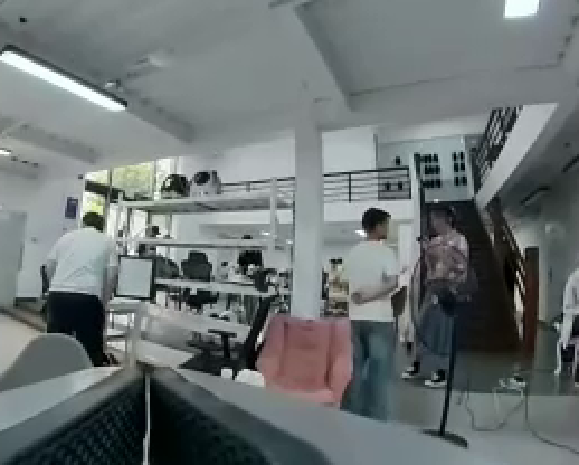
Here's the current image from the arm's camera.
Q1. What's the camera-distance offset of the surface at <95, 182> beyond the surface at <314, 88> in m?
A1. It's 1.88m farther away.

Q2. What's the camera-distance offset of the surface at <39, 191> beyond the surface at <443, 278> in m?
A2. It's 1.91m farther away.

Q3. What's the camera-distance offset of the surface at <262, 173> beyond the surface at <59, 16> in m?
A3. It's 5.34m farther away.

